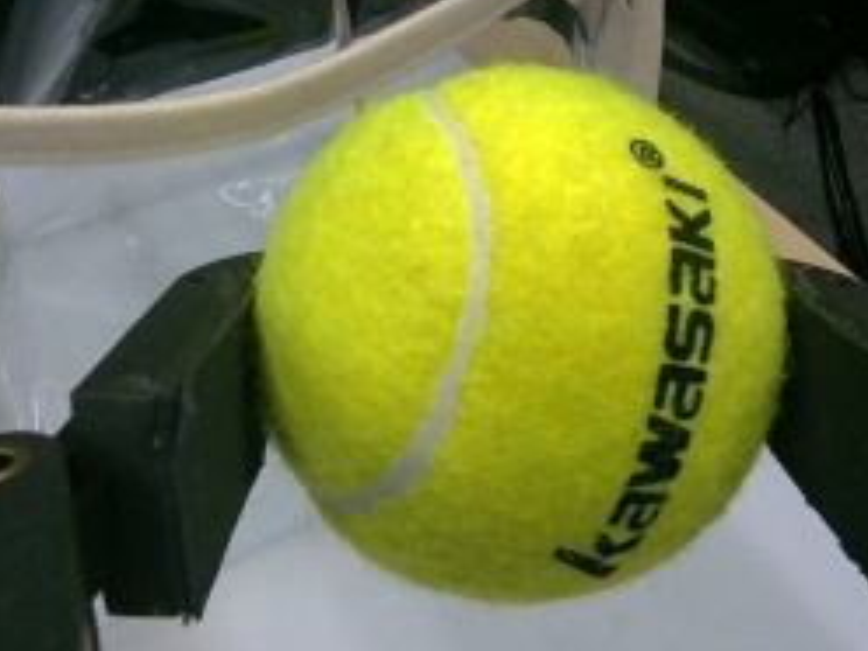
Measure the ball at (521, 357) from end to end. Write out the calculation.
True span ≈ 5.8 cm
Opposite edges: (521, 64), (521, 600)
Span in pixels = 600 - 64 = 536 px
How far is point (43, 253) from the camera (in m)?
0.374
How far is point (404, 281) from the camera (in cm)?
7.2
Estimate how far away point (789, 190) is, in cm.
137.5
